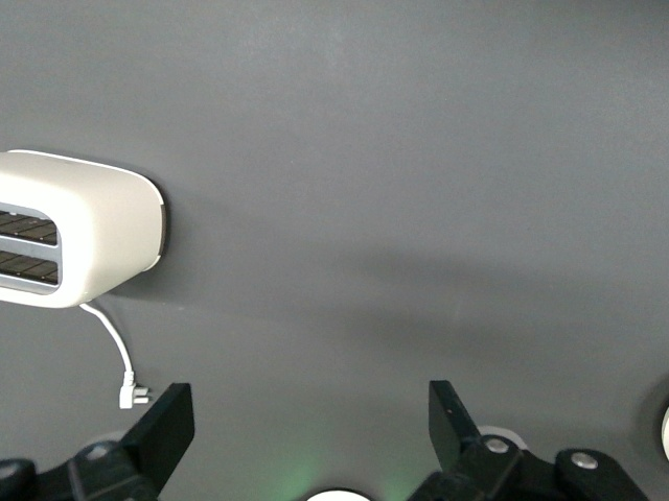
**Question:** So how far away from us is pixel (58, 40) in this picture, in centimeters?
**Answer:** 48.6 cm from the camera.

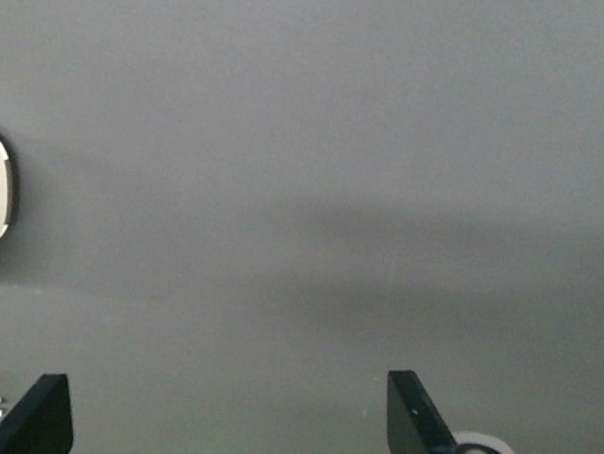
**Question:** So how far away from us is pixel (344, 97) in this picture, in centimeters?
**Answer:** 52.1 cm from the camera.

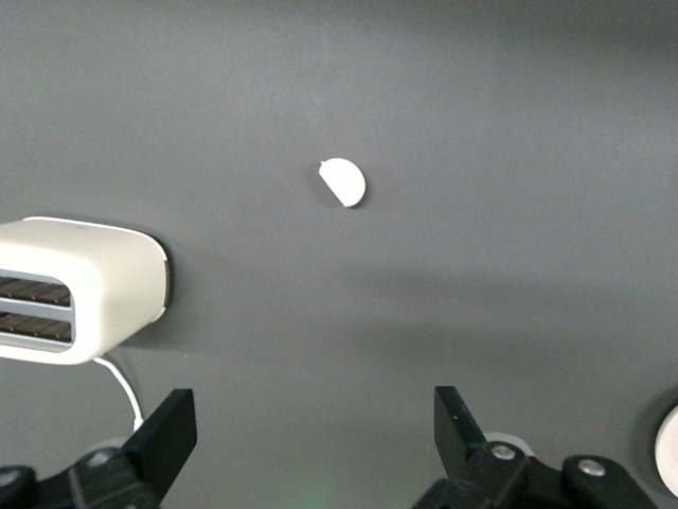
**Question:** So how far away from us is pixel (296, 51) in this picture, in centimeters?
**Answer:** 50.9 cm from the camera.

